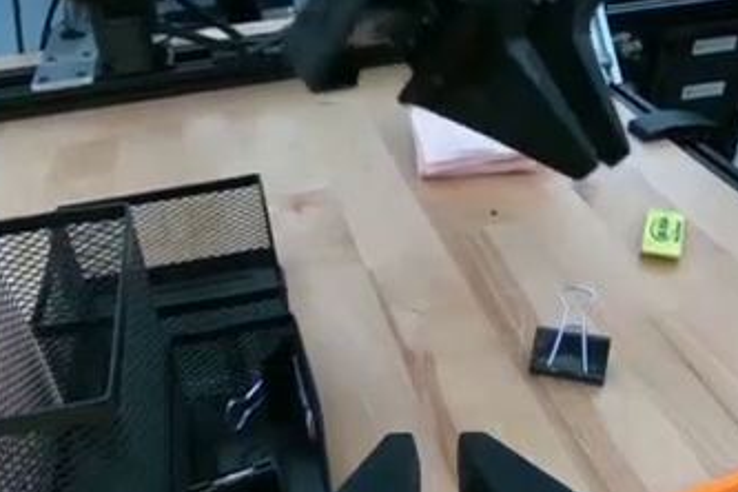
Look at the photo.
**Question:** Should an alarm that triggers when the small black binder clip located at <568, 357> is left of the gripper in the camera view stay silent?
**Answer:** yes

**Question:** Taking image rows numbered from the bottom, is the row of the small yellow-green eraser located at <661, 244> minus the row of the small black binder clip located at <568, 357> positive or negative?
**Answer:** positive

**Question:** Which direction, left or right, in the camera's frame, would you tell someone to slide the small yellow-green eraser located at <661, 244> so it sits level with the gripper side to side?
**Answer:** left

